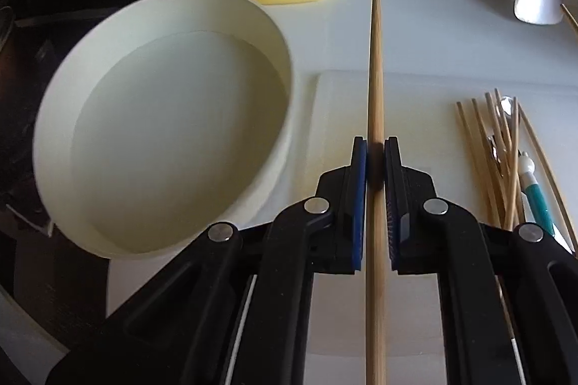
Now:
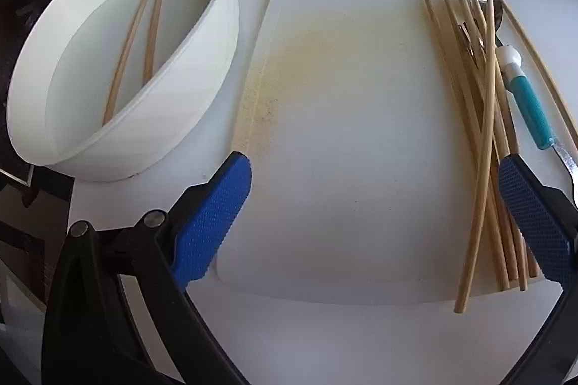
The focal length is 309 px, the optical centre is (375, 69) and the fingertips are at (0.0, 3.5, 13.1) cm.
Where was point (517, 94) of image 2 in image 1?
[530, 199]
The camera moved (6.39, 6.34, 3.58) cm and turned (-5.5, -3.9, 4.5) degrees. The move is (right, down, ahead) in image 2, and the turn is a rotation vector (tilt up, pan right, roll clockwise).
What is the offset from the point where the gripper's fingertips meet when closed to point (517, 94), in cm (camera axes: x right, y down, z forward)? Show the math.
In image 1: (530, 199)
Lens distortion: too large to triangulate
Depth by eye ≈ 19.1 cm
Right of the camera ≈ 9.6 cm
Down from the camera ≈ 1.7 cm
Offset = (right, down, depth) - fingertips = (9.6, 1.7, 19.1) - (0.0, 3.5, 13.1) = (9.6, -1.8, 6.0) cm
Would the fingertips close on that exact spot? no
